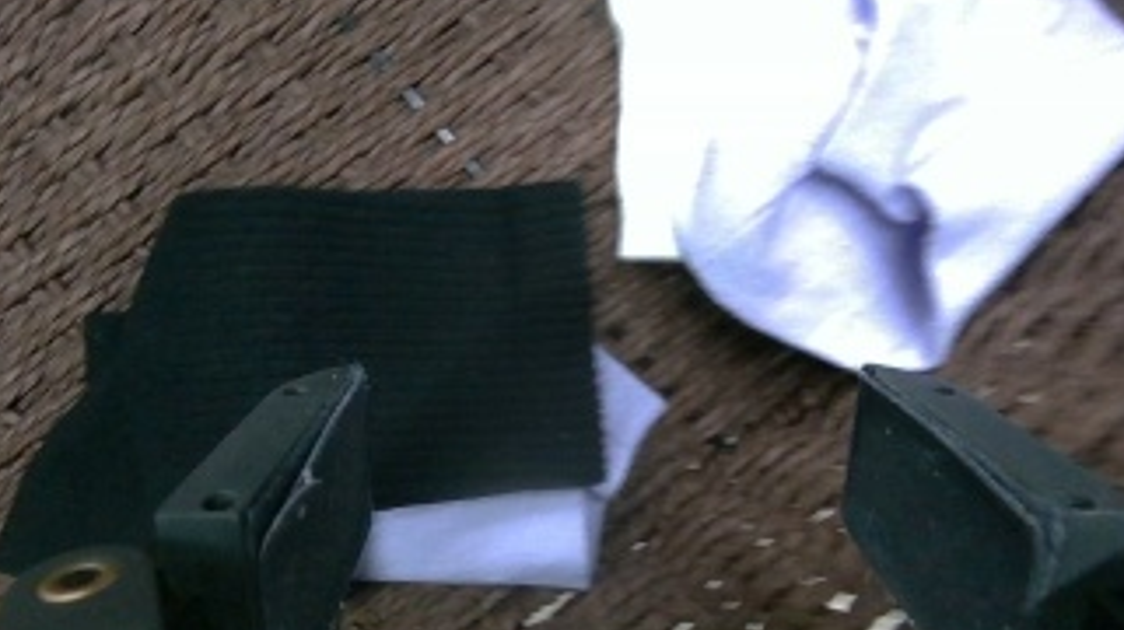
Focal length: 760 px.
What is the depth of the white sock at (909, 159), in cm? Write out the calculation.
Physical size: about 11.7 cm
Edges: (618, 159), (1122, 159)
Size in the image = 1122 - 618 = 504 px
Distance from the camera = focal length * physical size / size in the image = 760 * 11.7 / 504 = 17.6 cm
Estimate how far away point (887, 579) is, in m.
0.09
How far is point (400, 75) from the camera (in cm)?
19.1
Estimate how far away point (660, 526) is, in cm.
19.8
